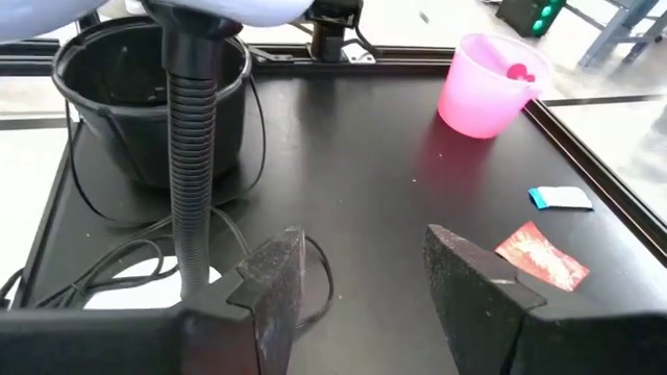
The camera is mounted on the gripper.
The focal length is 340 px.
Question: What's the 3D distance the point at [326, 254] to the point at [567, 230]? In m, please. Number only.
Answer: 0.33

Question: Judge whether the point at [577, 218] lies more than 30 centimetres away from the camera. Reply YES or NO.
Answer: YES

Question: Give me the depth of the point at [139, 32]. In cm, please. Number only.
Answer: 39

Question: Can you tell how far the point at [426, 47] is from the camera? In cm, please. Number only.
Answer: 70

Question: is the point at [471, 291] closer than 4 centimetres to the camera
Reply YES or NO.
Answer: NO

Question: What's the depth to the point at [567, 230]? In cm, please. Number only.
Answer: 45

